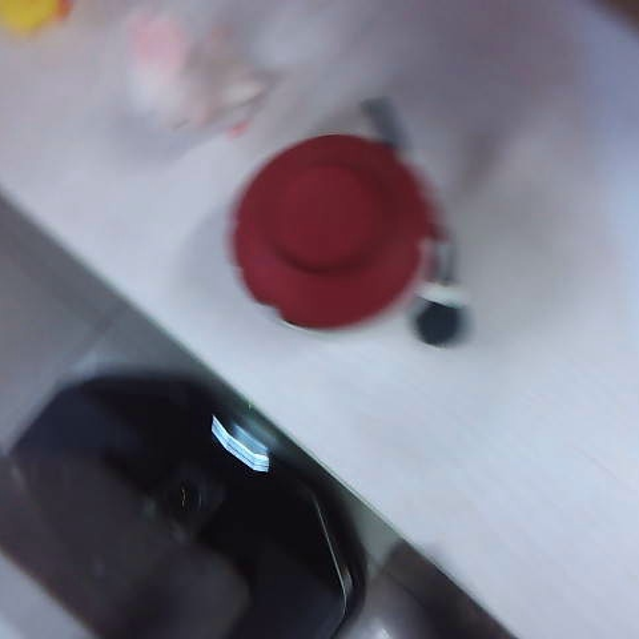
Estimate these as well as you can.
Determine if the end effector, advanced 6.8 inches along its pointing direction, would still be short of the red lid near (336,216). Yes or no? No
